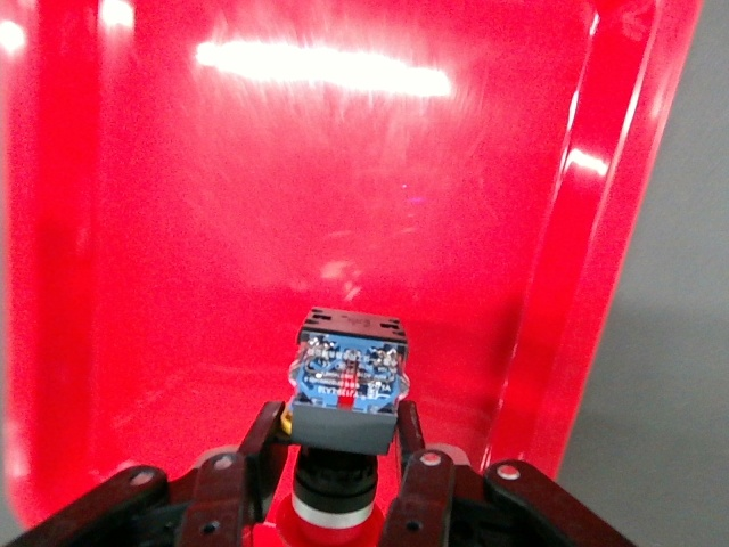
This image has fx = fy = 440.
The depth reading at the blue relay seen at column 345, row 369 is 5.5 inches.
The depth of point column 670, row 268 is 7.6 inches.
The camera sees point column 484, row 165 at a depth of 7.6 inches.
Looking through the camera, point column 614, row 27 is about 6.7 inches away.
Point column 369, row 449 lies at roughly 5.4 inches from the camera.
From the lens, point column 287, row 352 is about 8.7 inches away.
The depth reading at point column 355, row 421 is 5.3 inches.
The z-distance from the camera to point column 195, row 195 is 8.3 inches.
